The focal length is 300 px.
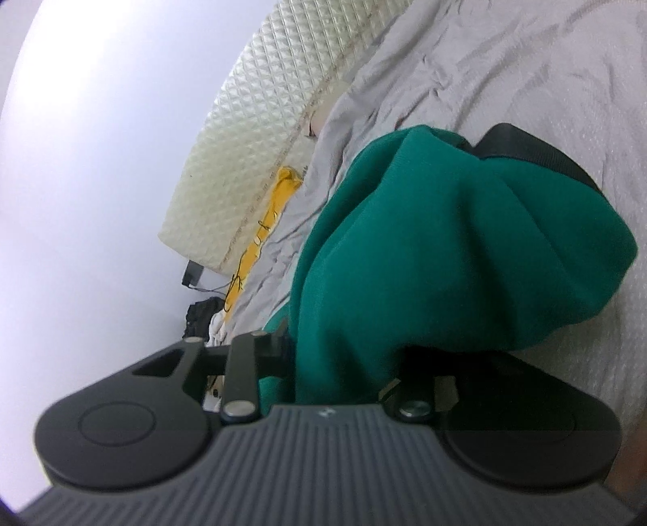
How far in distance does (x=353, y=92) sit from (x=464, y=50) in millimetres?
355

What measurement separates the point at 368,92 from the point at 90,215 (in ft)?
4.826

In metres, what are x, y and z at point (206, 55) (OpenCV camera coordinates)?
(-0.522, -0.839, 0.986)

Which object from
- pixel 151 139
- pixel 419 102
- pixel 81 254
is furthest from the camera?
pixel 81 254

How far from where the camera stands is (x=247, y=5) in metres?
0.902

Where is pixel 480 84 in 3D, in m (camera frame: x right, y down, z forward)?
(0.199, -0.223, 0.312)

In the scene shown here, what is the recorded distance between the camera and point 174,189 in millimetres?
1229

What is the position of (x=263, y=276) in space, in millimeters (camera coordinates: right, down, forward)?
(-213, 77, 946)

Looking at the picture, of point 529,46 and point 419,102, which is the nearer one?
point 529,46

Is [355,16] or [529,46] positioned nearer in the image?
[529,46]

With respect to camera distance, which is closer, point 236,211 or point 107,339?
point 236,211

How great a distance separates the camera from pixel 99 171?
1117 millimetres

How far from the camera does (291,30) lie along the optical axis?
910 millimetres

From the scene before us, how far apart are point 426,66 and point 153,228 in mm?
1356

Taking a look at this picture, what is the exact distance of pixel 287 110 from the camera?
1.066 metres

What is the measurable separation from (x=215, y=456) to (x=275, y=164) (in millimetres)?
1203

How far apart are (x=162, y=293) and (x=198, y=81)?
43.80 inches

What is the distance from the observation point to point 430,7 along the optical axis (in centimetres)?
59.6

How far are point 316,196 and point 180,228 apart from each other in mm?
766

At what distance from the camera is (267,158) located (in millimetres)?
1148

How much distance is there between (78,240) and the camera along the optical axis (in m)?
1.230

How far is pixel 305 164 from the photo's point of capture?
1.163 metres

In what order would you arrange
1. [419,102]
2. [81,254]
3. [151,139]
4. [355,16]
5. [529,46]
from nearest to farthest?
[529,46]
[419,102]
[355,16]
[151,139]
[81,254]
